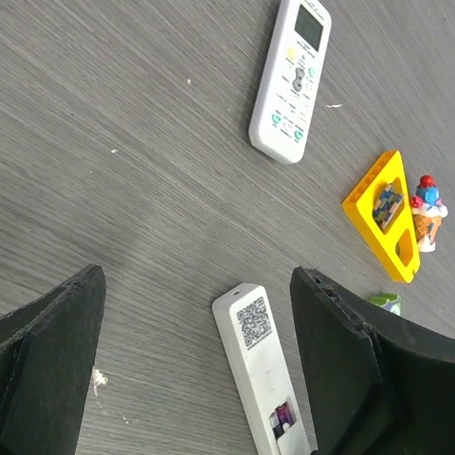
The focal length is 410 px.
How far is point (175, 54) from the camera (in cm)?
25.8
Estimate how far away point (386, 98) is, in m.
0.421
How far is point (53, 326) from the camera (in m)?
0.099
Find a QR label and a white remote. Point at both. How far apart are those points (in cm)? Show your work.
QR label: at (252, 317), depth ≈ 27.1 cm
White remote: at (294, 63), depth ≈ 29.6 cm
Difference across the image ≈ 18.1 cm
Depth difference = 29.6 − 27.1 = 2.5 cm
Straight-line distance = √(difference across the image² + depth difference²) = √(18.1² + 2.5²) = 18.3 cm
